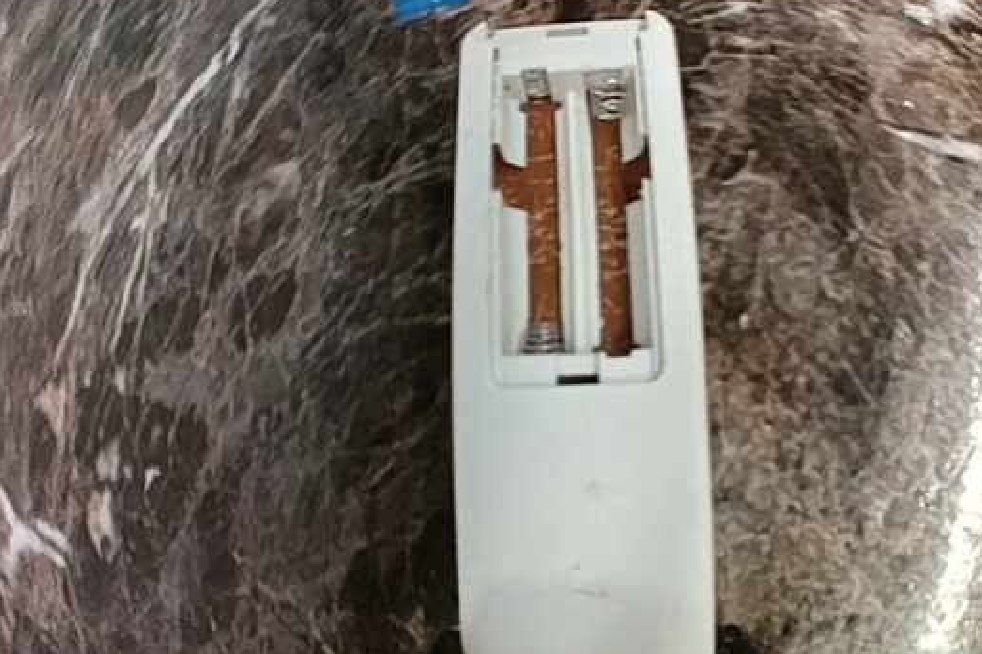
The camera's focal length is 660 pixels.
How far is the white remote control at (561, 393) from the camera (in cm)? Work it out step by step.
Physical span: about 3.5 cm
Edges: (452, 397), (705, 389)
Span in the image = sqrt((705 - 452)^2 + (397 - 389)^2) = 253 px
Depth = focal length * physical span / span in the image = 660 * 3.5 / 253 = 9.1 cm
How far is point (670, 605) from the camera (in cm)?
8.1
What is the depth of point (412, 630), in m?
0.11
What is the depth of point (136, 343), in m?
0.13
